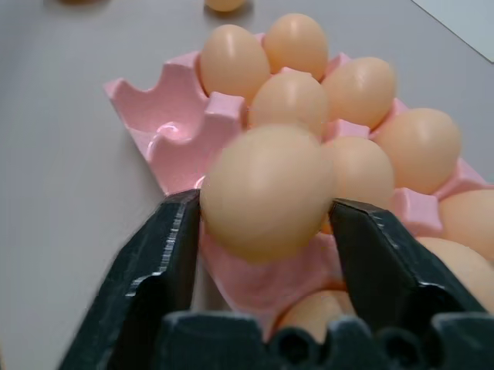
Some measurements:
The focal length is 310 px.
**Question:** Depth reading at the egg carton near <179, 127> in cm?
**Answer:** 17.4

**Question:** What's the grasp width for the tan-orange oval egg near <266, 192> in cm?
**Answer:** 3.8

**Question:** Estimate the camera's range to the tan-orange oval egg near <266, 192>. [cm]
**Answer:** 8.4

